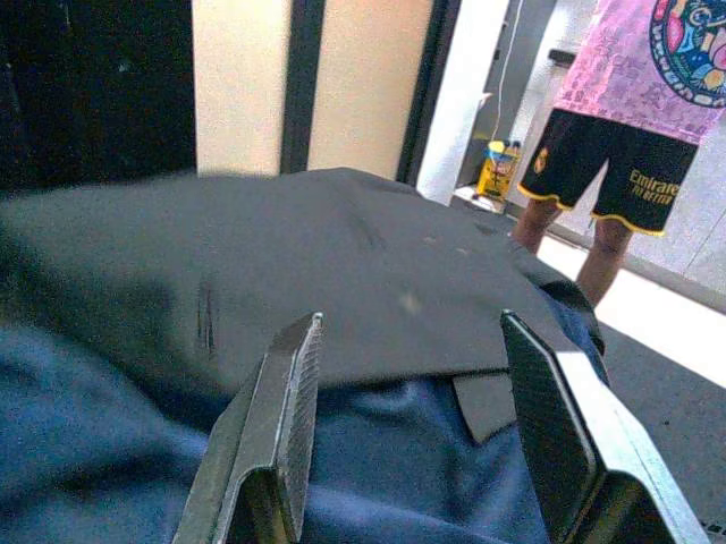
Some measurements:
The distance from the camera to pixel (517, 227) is 1.240 metres.
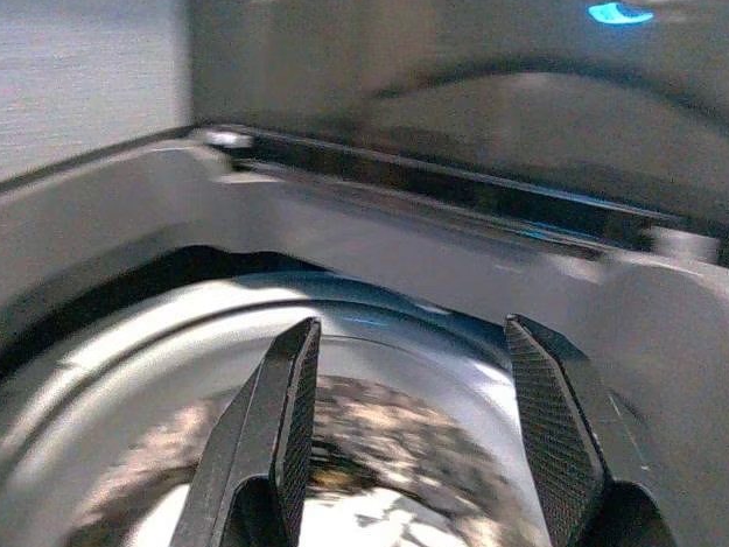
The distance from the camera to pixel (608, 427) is 0.072 metres.
